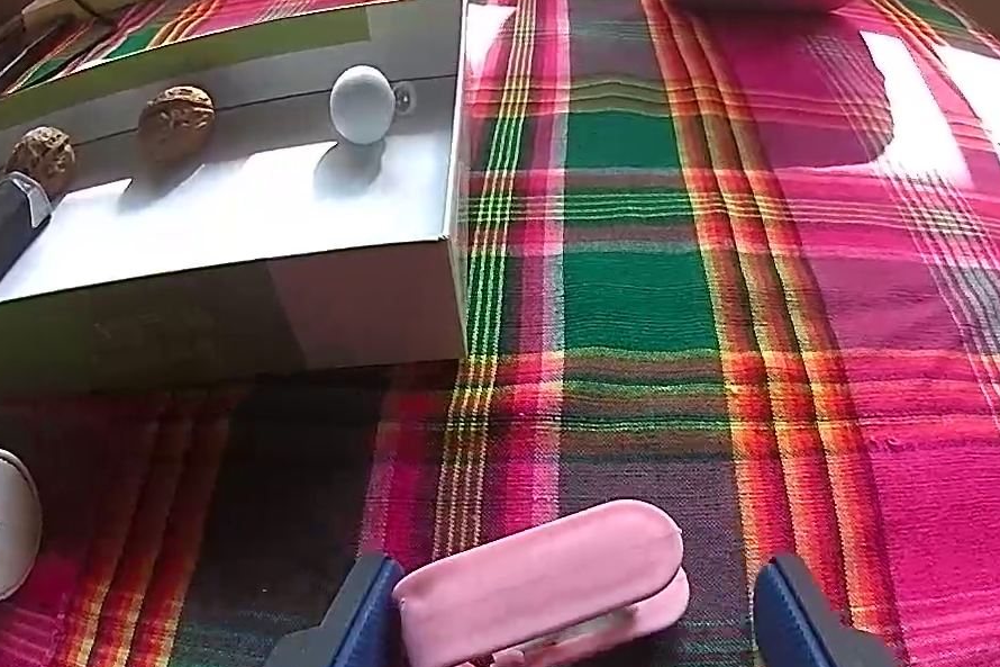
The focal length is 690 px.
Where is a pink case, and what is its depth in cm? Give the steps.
Position in the image: (494, 615)
Opposite edges: (404, 648), (681, 552)
Span in the image = √((681 - 404)² + (648 - 552)²) = 293 px
Real span ≈ 4.6 cm
Distance from the camera = focal length × real span / span in the image = 690 × 4.6 / 293 = 10.8 cm
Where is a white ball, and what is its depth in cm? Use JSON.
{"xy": [363, 104], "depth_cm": 19.9}
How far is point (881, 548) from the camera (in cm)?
12.9
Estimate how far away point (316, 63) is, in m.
0.227
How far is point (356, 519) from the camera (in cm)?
13.3
